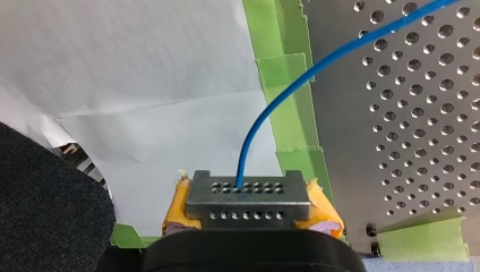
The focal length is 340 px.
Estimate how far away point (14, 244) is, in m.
0.37
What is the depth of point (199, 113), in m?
0.33
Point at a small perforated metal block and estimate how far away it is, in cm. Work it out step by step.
Pixel: (249, 198)
Edges: (187, 199), (308, 199)
Span in the image = 308 − 187 = 121 px
Actual span ≈ 4.1 cm
Distance from the camera = focal length × actual span / span in the image = 340 × 4.1 / 121 = 11.5 cm
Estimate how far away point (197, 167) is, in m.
0.37
